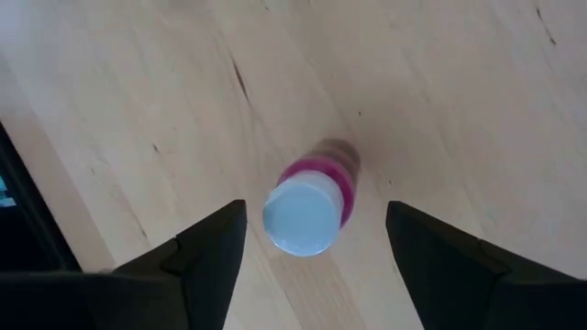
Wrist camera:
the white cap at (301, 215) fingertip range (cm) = 1
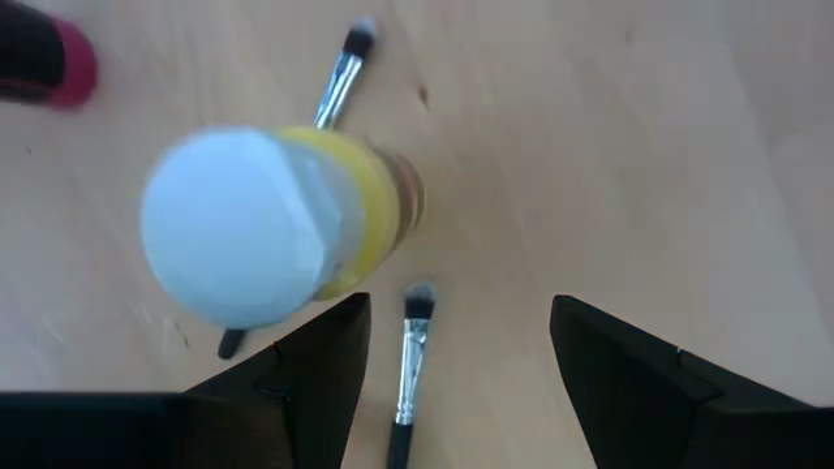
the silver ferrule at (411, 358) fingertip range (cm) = 5
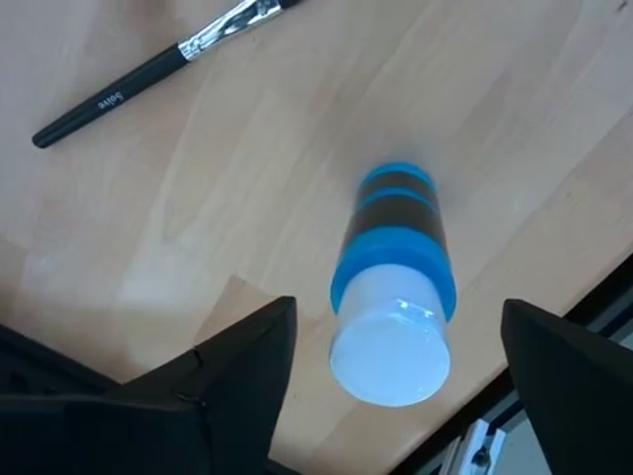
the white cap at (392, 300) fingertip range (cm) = 2
